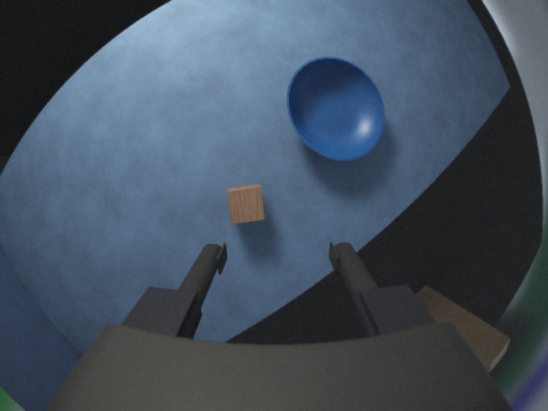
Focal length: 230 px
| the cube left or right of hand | left |
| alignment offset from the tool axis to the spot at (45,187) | left 0.385m; up 0.022m |
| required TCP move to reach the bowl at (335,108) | right 0.085m; up 0.112m; forward 0.216m |
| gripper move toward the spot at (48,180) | left 0.375m; up 0.034m; forward 0.121m |
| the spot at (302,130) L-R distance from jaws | right 0.033m |
